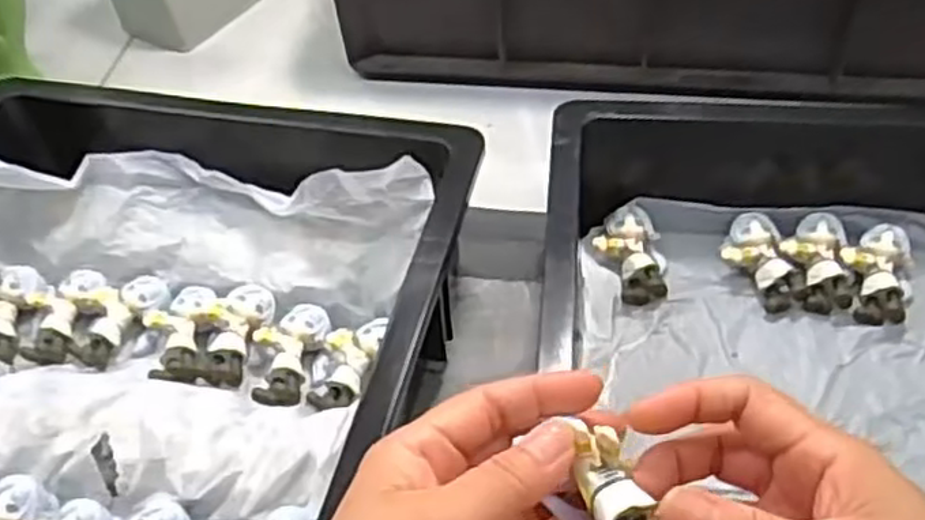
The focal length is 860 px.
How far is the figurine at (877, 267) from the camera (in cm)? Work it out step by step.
Opposite edges: (879, 222), (879, 325)
Physical size ≈ 6.1 cm
Apparent size = 325 − 222 = 103 px
Depth = focal length × physical size ÷ apparent size = 860 × 6.1 ÷ 103 = 50.9 cm
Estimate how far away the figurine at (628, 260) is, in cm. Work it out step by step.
Opposite edges: (611, 214), (662, 300)
Physical size ≈ 6.2 cm
Apparent size = √((662 − 611)² + (300 − 214)²) = 100 px
Depth = focal length × physical size ÷ apparent size = 860 × 6.2 ÷ 100 = 53.3 cm
